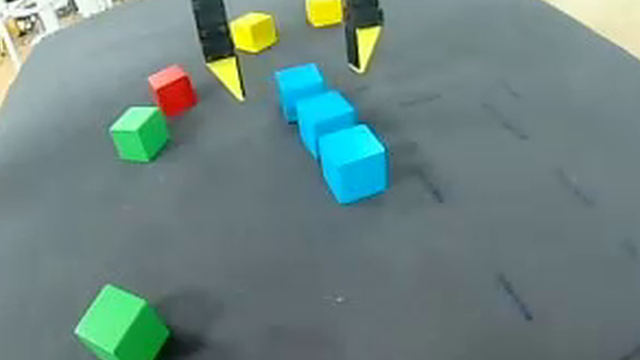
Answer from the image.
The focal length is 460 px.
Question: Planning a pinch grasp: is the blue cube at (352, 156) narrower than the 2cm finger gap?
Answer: no

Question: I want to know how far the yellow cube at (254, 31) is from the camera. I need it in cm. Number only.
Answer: 40.1

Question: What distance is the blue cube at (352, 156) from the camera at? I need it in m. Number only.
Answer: 0.251

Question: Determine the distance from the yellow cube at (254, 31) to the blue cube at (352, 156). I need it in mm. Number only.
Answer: 236

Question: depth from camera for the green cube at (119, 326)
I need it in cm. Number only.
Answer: 18.6

